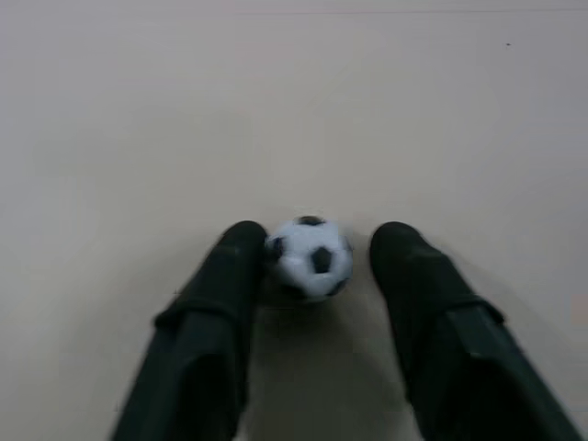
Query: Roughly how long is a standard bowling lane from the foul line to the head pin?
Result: It's about 18.3 metres, or 60 feet, from the foul line to the head pin.
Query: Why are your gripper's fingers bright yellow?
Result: They aren't yellow; they're black.
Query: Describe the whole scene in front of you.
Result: My two dark gripper fingers reach in from the bottom of the view, with a little soccer-patterned ball between their tips. Behind them is a plain, pale surface with soft shadows and a thin line near the top. The picture is somewhat blurry, and the surface is otherwise mostly bare.
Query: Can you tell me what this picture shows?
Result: It shows a small black and white soccer ball between the two dark fingers of my gripper, above a plain pale surface.
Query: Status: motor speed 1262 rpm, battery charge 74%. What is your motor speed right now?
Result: My motor speed is 1262 rpm.
Query: Estimate the distance from the camera to the soccer ball @ (x=310, y=258). Roughly is fine.
Result: 8cm
